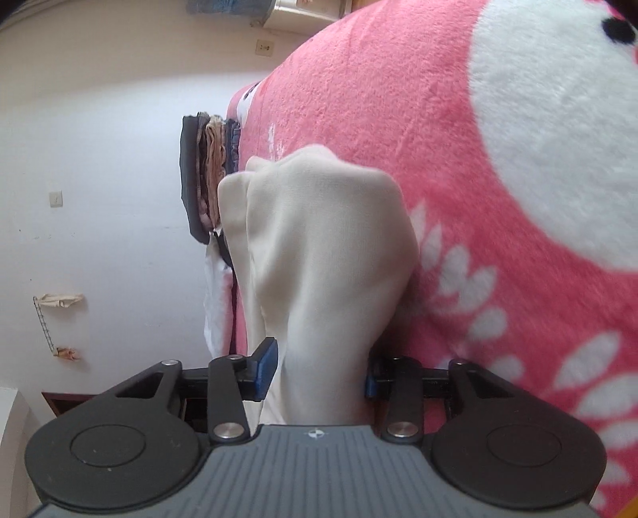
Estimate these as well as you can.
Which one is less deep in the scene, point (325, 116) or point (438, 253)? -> Point (438, 253)
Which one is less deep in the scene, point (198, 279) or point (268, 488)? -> Point (268, 488)
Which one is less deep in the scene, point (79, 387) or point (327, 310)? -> Point (327, 310)
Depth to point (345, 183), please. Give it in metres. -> 0.086 m
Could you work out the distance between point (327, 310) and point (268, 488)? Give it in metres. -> 0.064 m
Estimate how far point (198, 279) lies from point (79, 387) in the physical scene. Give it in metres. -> 1.338 m
